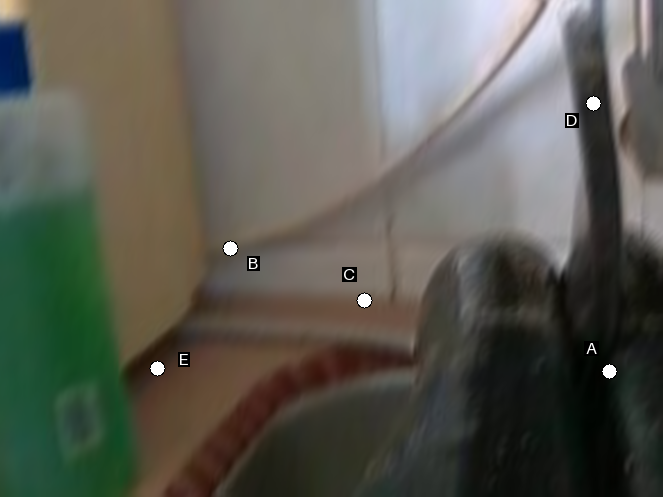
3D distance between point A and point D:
2 centimeters
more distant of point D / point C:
point C
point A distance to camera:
7 centimeters
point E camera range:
52 centimeters
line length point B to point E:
11 centimeters
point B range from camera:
61 centimeters
